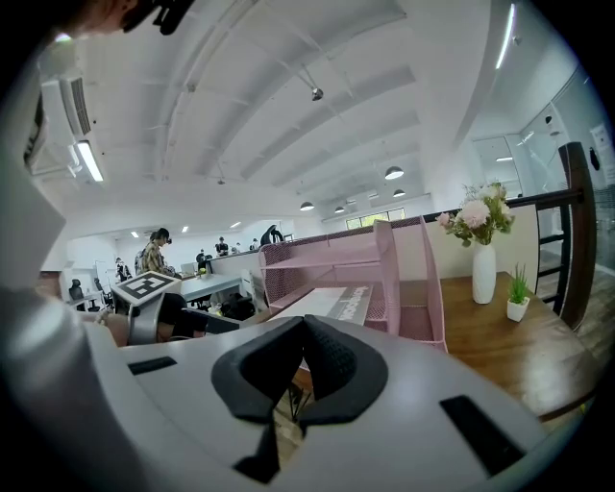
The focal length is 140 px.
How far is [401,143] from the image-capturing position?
330.8 cm

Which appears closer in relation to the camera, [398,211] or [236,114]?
[236,114]

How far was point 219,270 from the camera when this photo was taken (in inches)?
81.69

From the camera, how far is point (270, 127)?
2749 mm

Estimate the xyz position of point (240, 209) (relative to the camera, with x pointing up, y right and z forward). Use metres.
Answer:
(1.104, -2.200, 4.639)

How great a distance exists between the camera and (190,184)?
3.570 metres

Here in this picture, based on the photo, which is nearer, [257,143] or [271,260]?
[271,260]

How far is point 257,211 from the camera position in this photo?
5006mm

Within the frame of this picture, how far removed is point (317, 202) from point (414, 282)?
6.324 metres

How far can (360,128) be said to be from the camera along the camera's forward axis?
2.919 metres

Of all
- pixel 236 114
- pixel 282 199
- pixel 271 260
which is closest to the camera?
pixel 271 260

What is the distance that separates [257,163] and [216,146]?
4.569 feet

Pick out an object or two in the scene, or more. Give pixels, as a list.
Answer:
- notebook (332,302)

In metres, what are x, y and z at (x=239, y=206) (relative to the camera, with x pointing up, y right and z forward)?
(1.235, -2.232, 4.617)

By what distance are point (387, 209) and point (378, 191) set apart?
0.892m

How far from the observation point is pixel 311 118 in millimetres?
2747

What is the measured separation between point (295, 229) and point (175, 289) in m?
5.800

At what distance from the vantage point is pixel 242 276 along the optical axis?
148.9cm
